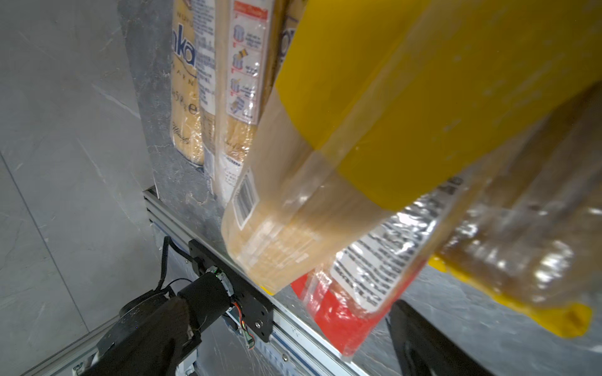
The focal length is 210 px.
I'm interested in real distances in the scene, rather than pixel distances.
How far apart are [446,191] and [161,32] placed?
33.6 centimetres

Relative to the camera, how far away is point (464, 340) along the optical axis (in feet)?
0.455

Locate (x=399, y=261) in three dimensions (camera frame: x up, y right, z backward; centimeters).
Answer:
(-3.5, 5.7, -10.7)

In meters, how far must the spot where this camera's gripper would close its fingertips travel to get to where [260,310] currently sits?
0.217

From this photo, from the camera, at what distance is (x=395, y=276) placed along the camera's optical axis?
112mm

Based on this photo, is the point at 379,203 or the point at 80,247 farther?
the point at 80,247

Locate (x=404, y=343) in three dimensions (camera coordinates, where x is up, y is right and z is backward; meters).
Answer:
(-0.059, 0.047, -0.085)

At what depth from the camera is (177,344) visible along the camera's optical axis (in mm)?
84

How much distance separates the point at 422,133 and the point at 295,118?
0.152 feet

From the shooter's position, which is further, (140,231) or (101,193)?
(140,231)

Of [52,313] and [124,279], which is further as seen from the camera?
[124,279]

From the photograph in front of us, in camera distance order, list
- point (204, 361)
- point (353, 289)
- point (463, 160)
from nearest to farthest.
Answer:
1. point (463, 160)
2. point (353, 289)
3. point (204, 361)

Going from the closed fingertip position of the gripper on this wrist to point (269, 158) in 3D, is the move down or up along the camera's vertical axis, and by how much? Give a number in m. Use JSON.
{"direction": "up", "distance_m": 0.065}

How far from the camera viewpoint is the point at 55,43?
337 millimetres

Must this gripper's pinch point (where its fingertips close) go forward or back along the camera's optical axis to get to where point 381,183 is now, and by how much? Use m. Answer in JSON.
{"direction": "back", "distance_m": 0.017}

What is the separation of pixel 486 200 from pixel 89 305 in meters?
0.710

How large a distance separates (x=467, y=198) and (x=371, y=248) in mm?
49

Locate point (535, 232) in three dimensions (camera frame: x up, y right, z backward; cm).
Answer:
(-1.6, 9.5, -8.1)

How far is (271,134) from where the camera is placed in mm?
103

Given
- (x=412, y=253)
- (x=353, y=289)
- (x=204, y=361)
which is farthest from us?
(x=204, y=361)

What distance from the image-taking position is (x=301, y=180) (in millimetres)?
95

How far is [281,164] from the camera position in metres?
0.101

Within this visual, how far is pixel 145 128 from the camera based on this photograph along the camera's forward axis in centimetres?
38.3

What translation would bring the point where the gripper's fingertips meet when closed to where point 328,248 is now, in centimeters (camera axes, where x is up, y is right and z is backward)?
(2.0, 2.2, -1.9)

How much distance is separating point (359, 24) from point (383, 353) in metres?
0.227

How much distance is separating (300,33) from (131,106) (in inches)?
19.56

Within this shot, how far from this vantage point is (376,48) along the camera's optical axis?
6.0cm
